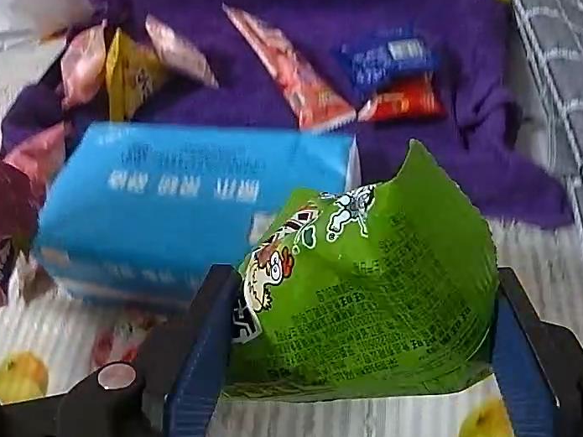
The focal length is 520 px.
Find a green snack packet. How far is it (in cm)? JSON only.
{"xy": [372, 288], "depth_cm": 8.7}
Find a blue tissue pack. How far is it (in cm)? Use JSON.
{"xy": [148, 205], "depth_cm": 22.1}
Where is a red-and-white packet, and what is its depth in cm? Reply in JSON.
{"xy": [316, 106], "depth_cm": 33.3}
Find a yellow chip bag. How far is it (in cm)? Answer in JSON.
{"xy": [134, 72], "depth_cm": 33.1}
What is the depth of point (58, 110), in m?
0.343
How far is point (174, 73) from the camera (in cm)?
37.2
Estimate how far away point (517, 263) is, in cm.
26.0
